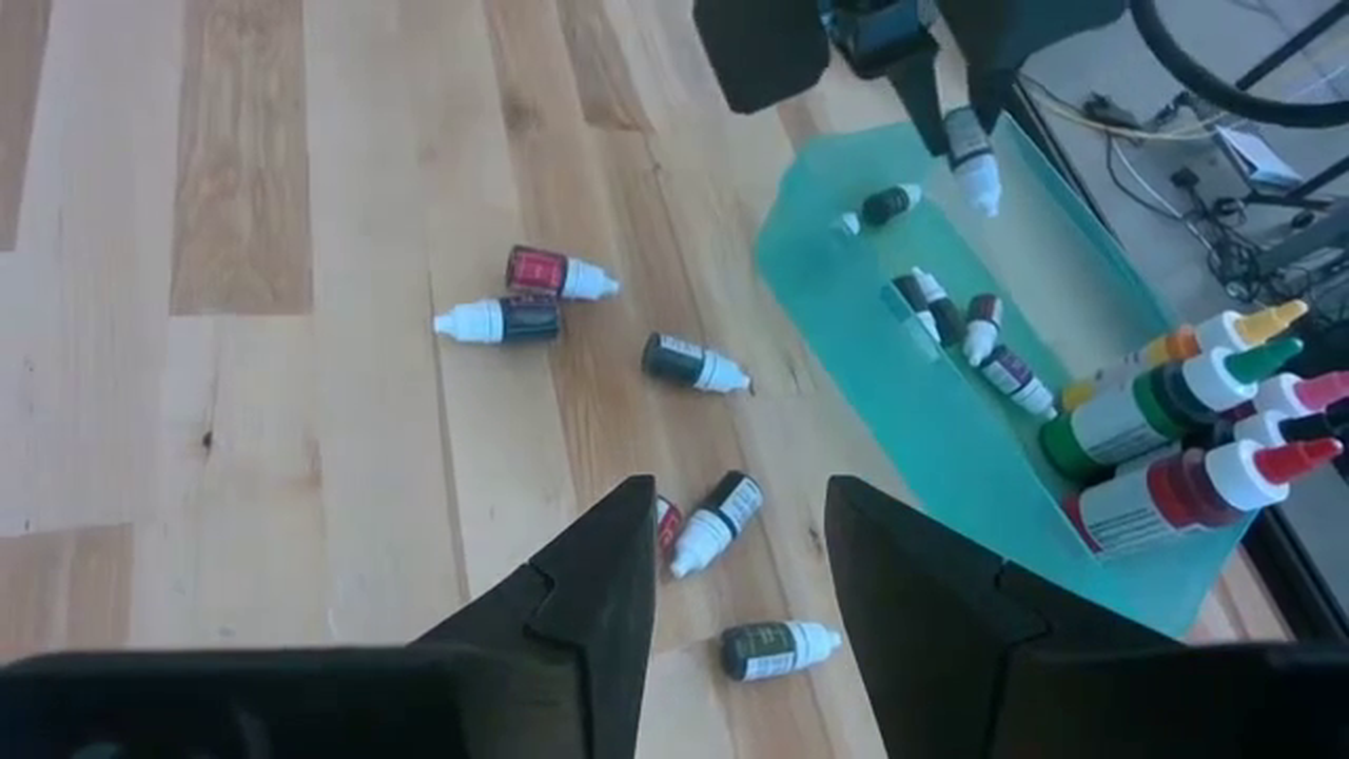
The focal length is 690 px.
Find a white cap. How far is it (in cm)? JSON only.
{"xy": [471, 323], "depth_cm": 26.9}
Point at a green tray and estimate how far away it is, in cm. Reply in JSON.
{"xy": [1038, 254], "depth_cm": 42.3}
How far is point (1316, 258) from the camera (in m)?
2.451
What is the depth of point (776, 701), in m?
0.259
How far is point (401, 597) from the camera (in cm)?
22.7
